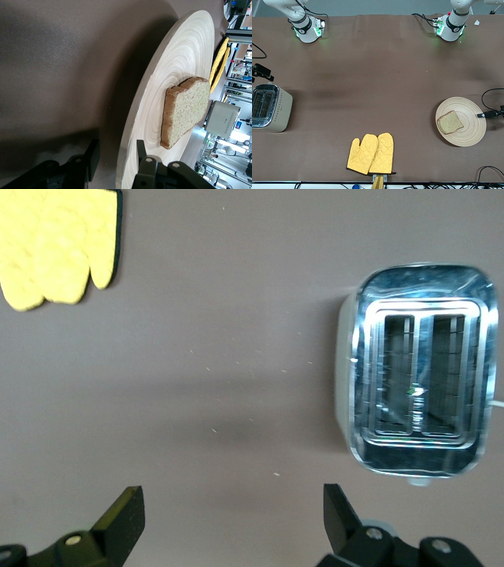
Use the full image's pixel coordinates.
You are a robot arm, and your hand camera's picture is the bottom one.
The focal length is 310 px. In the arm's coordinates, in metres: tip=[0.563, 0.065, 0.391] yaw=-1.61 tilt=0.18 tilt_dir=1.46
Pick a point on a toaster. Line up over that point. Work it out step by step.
Toaster: at (418, 402)
Going straight down, the gripper lands at: (285, 389)
Offset right in the picture: about 0.166 m
Offset up in the picture: about 0.011 m (measured parallel to the ground, though from here the point appears below the landing spot)
Picture right, in the arm's axes = (cos(yaw), sin(yaw)) = (cos(-1.61), sin(-1.61)) = (-0.039, -0.999)
Picture up, in the arm's axes = (-sin(yaw), cos(yaw)) = (0.999, -0.039)
Move = offset right * picture right + offset up * picture up = 0.166 * (-0.039, -0.999) + 0.011 * (0.999, -0.039) = (0.005, -0.166) m
Goal = tip + move = (0.563, 0.065) + (0.005, -0.166) = (0.568, -0.101) m
Length of the move = sqrt(0.005^2 + (-0.166)^2) = 0.166 m
Already lined up (within 0.02 m)? 0.166 >= 0.02, so no
